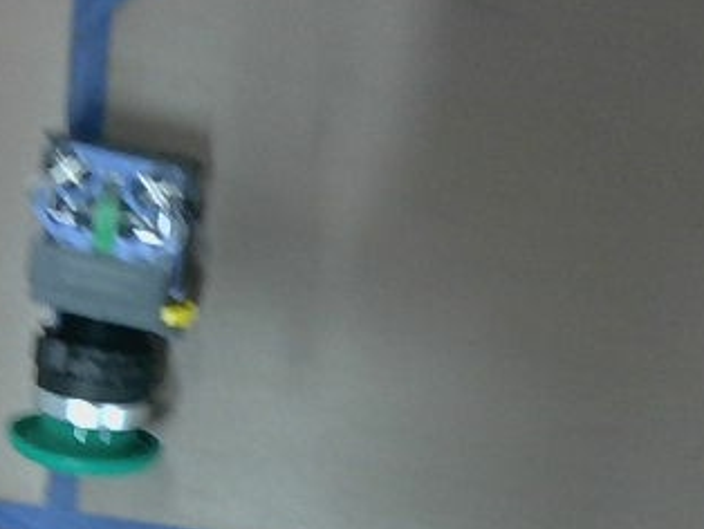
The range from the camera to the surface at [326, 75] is 26 centimetres.
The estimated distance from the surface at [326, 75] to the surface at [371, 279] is 5 centimetres.
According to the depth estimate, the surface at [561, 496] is 28 centimetres from the camera.
